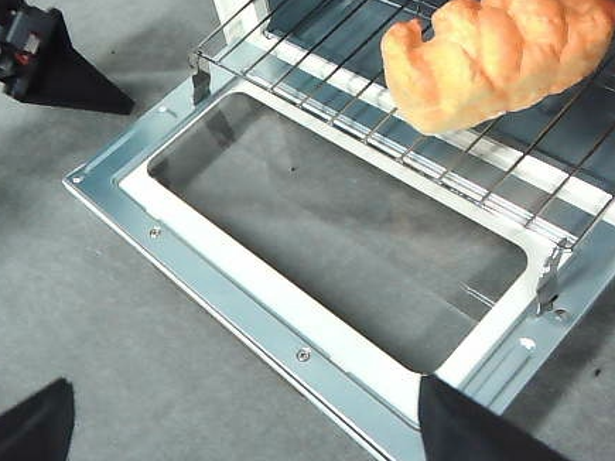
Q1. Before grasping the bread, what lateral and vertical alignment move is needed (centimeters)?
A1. right 12.1 cm, up 5.0 cm

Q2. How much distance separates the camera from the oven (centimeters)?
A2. 38.6 cm

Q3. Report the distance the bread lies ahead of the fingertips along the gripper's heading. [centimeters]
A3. 20.0 cm

